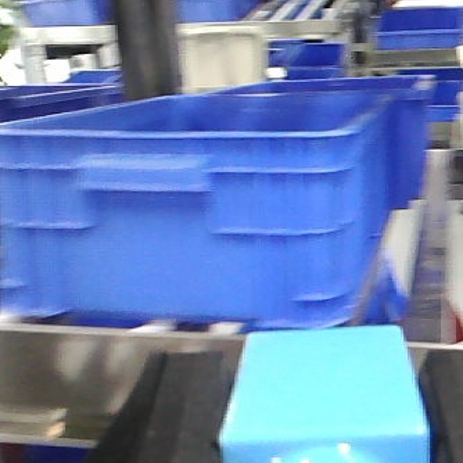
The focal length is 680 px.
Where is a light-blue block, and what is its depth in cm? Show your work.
Pixel: (326, 431)
Opposite edges: (222, 448), (429, 448)
Apparent span = 429 - 222 = 207 px
Real span: about 2.7 cm
Depth = focal length * real span / apparent span = 680 * 2.7 / 207 = 8.9 cm
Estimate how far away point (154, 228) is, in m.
0.553
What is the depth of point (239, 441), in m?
0.090
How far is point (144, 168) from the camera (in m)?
0.510
